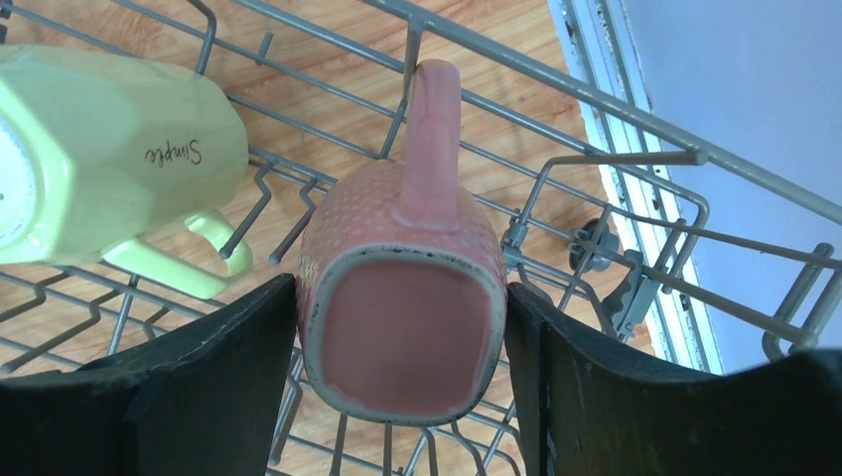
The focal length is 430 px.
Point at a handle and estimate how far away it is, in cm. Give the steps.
Pixel: (428, 207)
Endpoints: (404, 143), (459, 145)
Size in the image = sqrt((459 - 404)**2 + (145 - 143)**2) = 55 px
Actual size ~ 1.5 cm
Distance = focal length * actual size / size in the image = 430 * 1.5 / 55 = 11.7 cm
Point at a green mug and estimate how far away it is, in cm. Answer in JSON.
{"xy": [124, 144], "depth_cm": 14.3}
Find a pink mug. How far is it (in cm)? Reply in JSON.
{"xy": [401, 280], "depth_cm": 10.8}
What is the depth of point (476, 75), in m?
0.272
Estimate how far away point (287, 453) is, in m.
0.306
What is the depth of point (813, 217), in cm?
22.4
